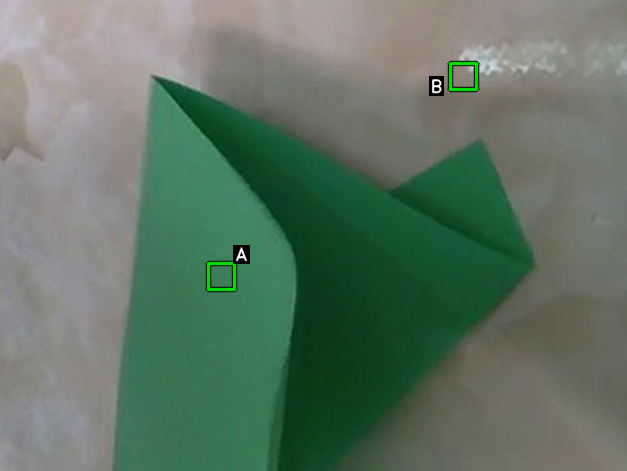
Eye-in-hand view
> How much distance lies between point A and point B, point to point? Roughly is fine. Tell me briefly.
Estimated: 0.05 m.
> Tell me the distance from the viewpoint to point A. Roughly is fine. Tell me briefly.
0.13 m from the camera.
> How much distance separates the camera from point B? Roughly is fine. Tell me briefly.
Depth: 0.11 m.
